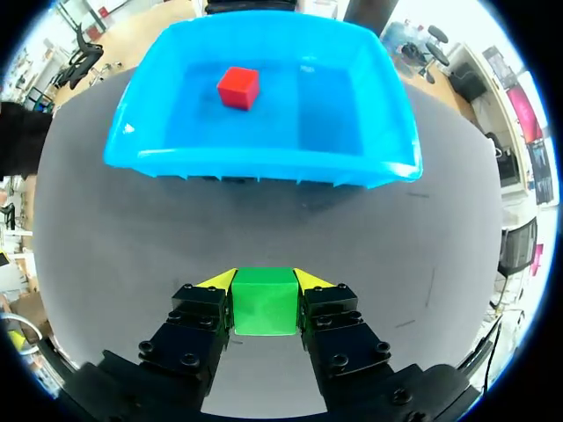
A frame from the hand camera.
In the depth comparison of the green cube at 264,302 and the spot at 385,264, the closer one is the green cube at 264,302.
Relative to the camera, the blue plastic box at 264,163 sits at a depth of 0.094 m.
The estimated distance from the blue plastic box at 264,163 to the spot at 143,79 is 0.140 m.
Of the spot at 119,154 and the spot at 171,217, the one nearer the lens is the spot at 119,154.
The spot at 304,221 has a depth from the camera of 0.162 m.
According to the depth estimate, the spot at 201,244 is 0.158 m from the camera.
